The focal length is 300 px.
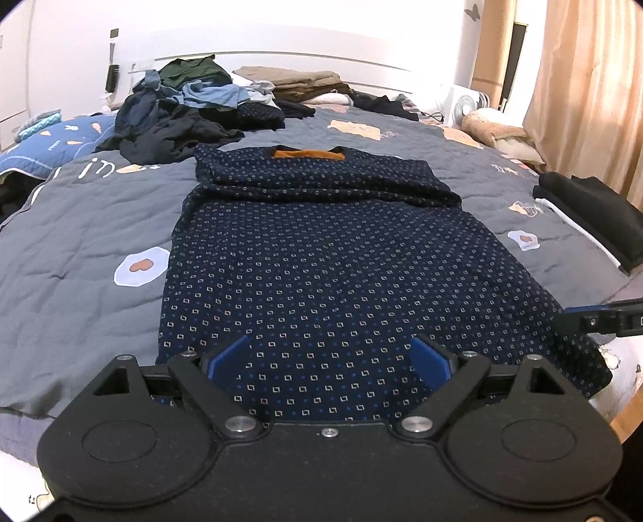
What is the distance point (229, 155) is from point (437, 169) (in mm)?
495

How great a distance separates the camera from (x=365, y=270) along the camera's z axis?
11.83 inches

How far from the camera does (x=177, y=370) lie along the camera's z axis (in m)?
0.084

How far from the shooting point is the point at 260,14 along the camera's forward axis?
1307 mm

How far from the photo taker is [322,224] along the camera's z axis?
379mm

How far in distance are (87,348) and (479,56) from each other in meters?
2.602

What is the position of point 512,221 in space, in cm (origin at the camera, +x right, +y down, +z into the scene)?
(35.5, -8.6, 50.5)

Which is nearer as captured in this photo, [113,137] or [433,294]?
[433,294]

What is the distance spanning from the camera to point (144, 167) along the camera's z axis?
512 mm

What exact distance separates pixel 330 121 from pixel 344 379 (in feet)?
3.410

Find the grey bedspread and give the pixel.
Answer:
[80,241]

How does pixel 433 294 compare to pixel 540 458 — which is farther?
pixel 433 294

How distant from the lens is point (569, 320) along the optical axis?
0.618 feet

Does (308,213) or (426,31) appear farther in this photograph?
(426,31)

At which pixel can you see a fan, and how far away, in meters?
[466, 106], 1.737 meters

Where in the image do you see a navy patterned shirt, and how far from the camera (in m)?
[321, 256], 0.310 m

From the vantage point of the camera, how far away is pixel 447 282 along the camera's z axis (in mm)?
297

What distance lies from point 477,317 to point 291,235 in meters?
0.219

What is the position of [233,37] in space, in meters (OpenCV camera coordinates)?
(-0.577, -1.360, 1.344)

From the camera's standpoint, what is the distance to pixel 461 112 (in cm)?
175.1
